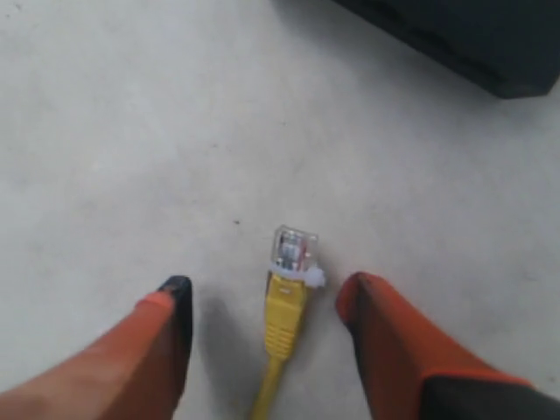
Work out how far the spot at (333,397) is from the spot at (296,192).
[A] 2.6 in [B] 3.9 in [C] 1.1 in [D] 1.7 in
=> A
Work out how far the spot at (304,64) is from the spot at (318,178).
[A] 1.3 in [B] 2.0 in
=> A
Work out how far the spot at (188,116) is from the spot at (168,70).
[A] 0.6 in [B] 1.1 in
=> A
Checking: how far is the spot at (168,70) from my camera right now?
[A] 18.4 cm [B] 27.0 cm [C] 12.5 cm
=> C
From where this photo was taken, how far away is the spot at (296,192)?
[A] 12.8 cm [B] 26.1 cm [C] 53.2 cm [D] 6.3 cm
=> A
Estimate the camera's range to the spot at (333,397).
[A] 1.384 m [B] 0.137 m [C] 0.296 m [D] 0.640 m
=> B
